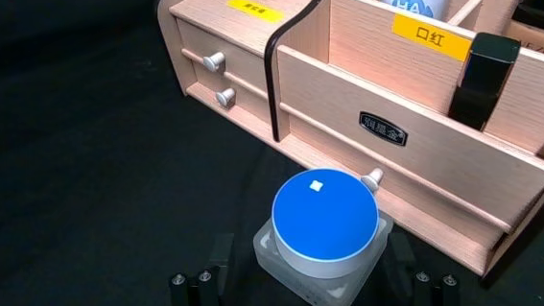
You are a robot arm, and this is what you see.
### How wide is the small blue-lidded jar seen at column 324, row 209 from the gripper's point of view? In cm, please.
5.2 centimetres

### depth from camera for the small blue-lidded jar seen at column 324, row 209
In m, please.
0.191 metres

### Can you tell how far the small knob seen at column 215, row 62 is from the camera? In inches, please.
10.8 inches

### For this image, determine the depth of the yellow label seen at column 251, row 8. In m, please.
0.282 metres

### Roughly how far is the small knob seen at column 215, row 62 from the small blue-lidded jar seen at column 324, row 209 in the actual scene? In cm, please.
14.2 centimetres

